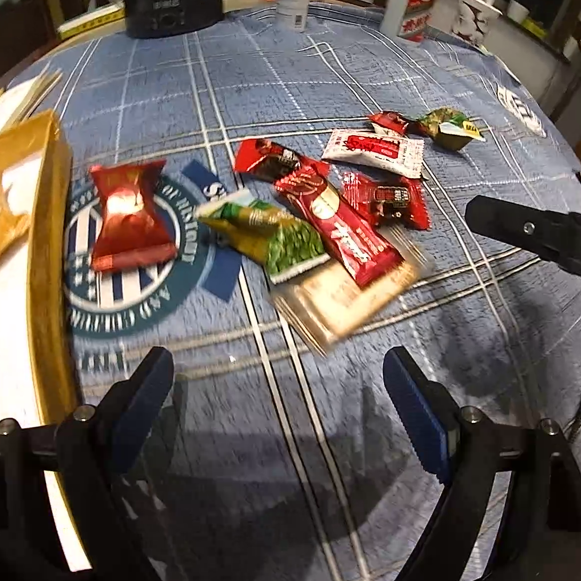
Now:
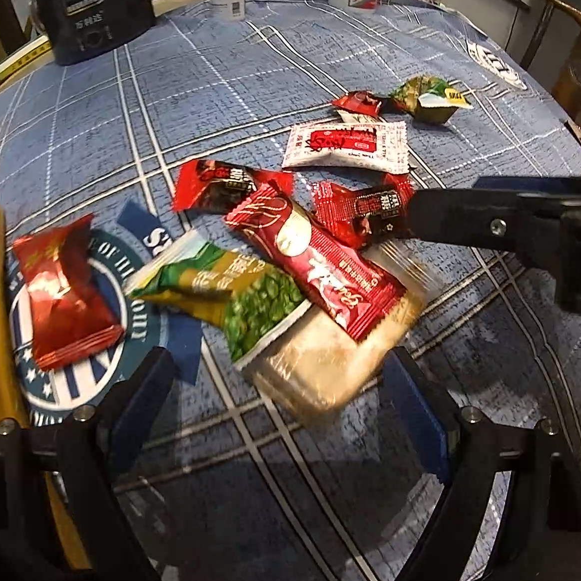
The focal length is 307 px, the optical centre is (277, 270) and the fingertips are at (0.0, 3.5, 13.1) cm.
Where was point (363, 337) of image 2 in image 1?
[366, 285]
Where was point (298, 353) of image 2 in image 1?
[315, 288]
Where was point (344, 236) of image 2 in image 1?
[363, 213]
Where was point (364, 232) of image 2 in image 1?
[378, 214]
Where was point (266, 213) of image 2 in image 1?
[306, 185]
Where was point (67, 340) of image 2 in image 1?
[128, 247]
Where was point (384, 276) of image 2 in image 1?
[389, 246]
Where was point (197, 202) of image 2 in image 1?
[253, 168]
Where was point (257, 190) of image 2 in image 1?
[301, 169]
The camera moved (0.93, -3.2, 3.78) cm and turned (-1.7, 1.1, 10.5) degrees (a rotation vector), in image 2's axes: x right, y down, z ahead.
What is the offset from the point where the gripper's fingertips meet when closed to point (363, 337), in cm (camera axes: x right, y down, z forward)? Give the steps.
Match in image 1: (366, 285)
Lens distortion: small
With the camera's turn undone = (366, 285) rotated by (1.7, -1.1, -10.5) degrees = (360, 260)
Parallax in y = 260 − 337 = -77 px
Pixels from centre = 260 − 270 = -10 px
Depth = (focal length × move down − pixels from centre × move ahead) / parallax = (307 × (-3.2) − (-10) × 3.78) / (-77) = (-982.4 − (-37.8)) / (-77) = -944.6 / (-77) = 12.3 cm
Right of the camera ≈ 3.6 cm
Down from the camera ≈ 2.8 cm
Offset = (right, down, depth) − fingertips = (3.6, 2.8, 12.3) − (0.0, 3.5, 13.1) = (3.6, -0.7, -0.8) cm
Would closing now pinch that exact spot? maybe
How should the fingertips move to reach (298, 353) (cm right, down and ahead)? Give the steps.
Match in image 1: (315, 288)
Lens distortion: small
With the camera's turn undone = (315, 288) rotated by (1.7, -1.1, -10.5) degrees = (311, 272)
Parallax in y = 272 − 353 = -81 px
Pixels from centre = 272 − 270 = 2 px
Depth = (focal length × move down − pixels from centre × move ahead) / parallax = (307 × (-3.2) − 2 × 3.78) / (-81) = (-982.4 − 7.56) / (-81) = -989.96 / (-81) = 12.2 cm
Right of the camera = (x − centre x) × depth / focal length = (298 − 277) × 12.2 / 307 = 0.8 cm
Down from the camera = (y − centre y) × depth / focal length = (353 − 270) × 12.2 / 307 = 3.3 cm
Offset = (right, down, depth) − fingertips = (0.8, 3.3, 12.2) − (0.0, 3.5, 13.1) = (0.8, -0.2, -0.9) cm
Would closing now pinch that exact spot? yes
